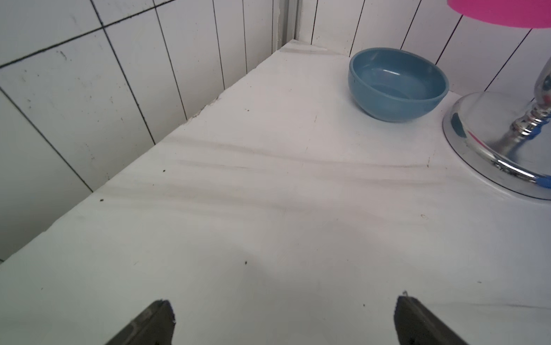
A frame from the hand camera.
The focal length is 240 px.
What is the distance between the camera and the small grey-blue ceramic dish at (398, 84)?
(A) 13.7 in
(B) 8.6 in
(A) 13.7 in
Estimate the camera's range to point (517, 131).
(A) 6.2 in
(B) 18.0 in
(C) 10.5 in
(C) 10.5 in
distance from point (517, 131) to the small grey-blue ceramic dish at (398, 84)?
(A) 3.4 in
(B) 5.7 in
(B) 5.7 in
